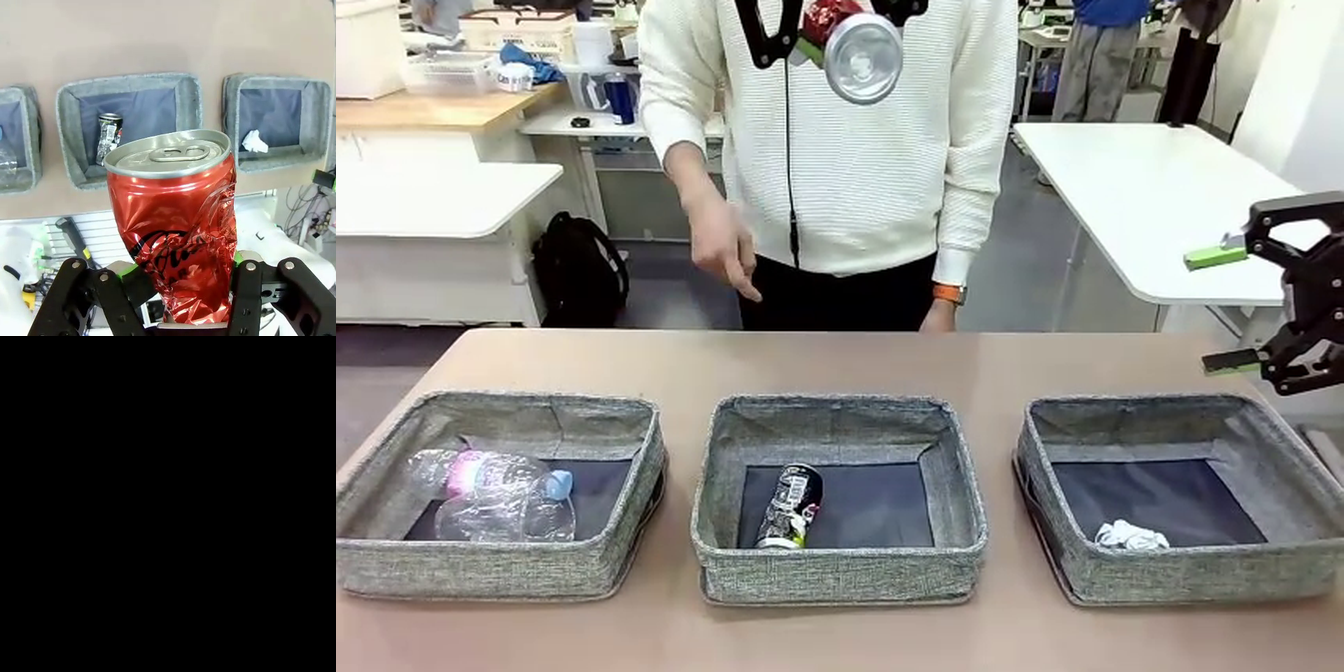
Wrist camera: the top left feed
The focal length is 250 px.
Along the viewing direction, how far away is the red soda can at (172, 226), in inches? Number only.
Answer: 3.6
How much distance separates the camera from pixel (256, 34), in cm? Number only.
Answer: 54.4
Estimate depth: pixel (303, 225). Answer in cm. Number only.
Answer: 198.2
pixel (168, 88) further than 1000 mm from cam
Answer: No.
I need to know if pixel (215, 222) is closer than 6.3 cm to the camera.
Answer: No.
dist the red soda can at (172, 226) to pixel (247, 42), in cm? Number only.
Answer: 59.3
